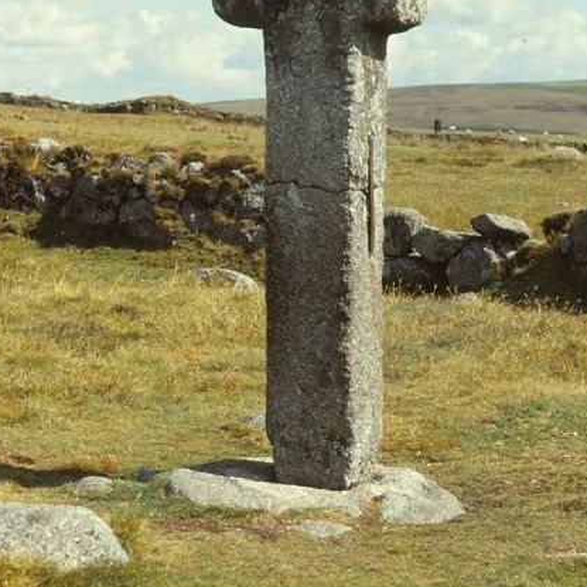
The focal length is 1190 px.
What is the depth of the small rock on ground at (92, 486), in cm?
1112.1
